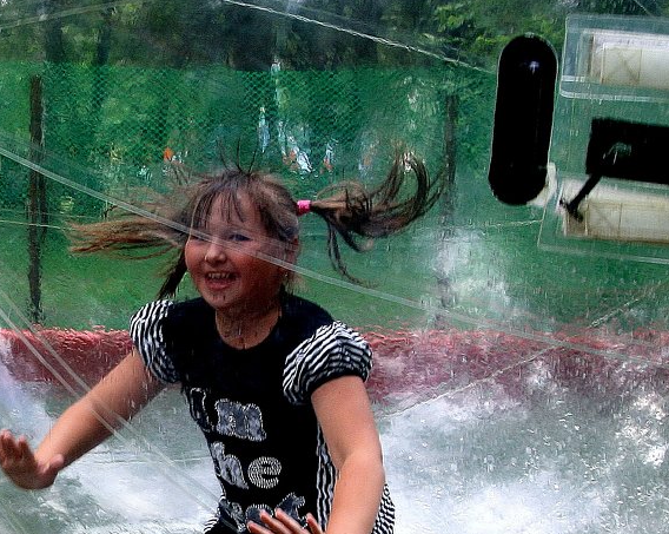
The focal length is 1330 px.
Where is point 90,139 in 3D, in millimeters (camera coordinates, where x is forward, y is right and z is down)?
(2210, -406, -211)

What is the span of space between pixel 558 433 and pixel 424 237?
17.3 inches

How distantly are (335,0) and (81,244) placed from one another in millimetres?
594

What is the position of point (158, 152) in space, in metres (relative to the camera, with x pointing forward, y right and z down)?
(2.18, -0.29, -0.19)

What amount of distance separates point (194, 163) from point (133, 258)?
0.72ft

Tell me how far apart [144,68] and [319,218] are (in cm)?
38

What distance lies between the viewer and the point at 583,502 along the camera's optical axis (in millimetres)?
2373

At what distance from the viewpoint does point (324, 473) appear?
7.95 ft

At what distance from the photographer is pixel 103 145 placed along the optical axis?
2.20 m

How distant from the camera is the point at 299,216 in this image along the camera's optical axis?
218cm

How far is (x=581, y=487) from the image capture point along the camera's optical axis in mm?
2364

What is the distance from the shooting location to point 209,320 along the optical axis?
7.67 feet

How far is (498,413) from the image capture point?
2319 millimetres

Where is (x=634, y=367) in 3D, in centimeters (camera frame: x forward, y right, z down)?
(227, 51, 17)

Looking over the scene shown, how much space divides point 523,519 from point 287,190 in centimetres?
75

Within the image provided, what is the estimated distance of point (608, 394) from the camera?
227cm

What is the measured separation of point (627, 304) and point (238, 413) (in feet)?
2.34

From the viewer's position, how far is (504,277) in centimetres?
221
